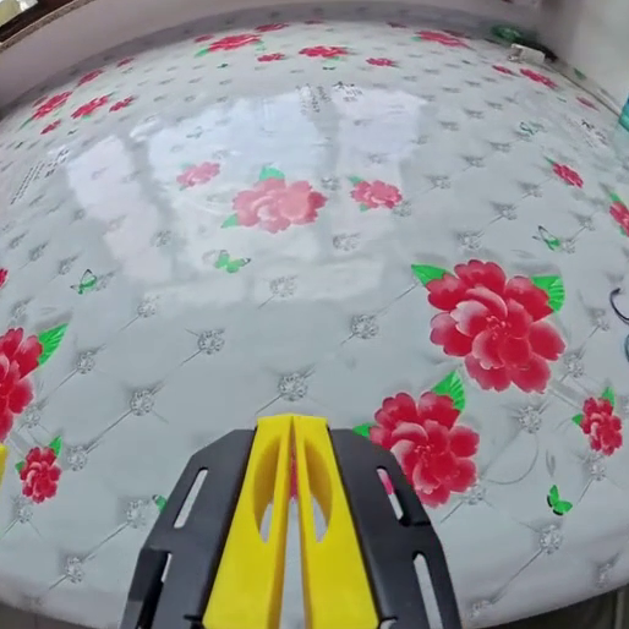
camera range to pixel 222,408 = 35.1 centimeters
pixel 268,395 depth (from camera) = 35.7 centimeters
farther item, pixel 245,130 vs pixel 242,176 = pixel 245,130
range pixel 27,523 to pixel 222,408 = 29.6 centimeters
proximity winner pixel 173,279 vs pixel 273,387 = pixel 273,387
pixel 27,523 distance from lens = 27.4 centimeters
